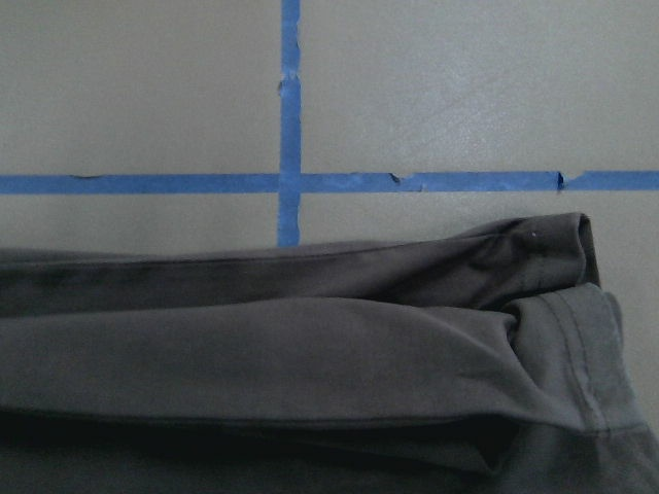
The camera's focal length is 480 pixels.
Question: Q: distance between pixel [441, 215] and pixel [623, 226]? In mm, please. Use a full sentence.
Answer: As the crow flies, pixel [441, 215] to pixel [623, 226] is 82 millimetres.

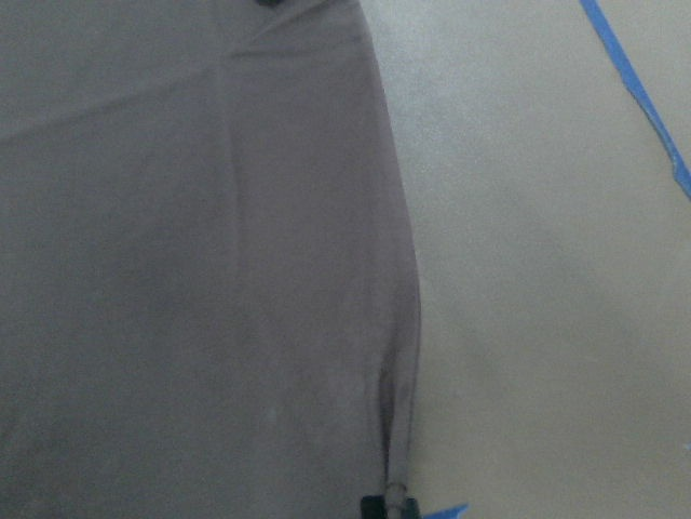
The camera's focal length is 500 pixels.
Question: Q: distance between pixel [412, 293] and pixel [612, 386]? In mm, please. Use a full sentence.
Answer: As the crow flies, pixel [412, 293] to pixel [612, 386] is 114 millimetres.

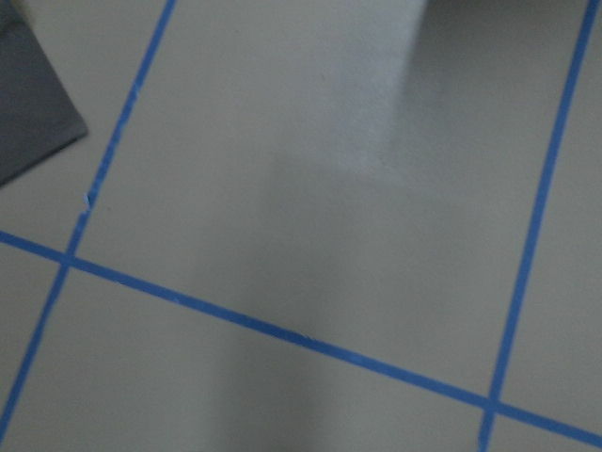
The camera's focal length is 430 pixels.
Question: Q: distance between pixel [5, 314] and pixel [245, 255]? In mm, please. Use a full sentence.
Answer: As the crow flies, pixel [5, 314] to pixel [245, 255] is 232 millimetres.

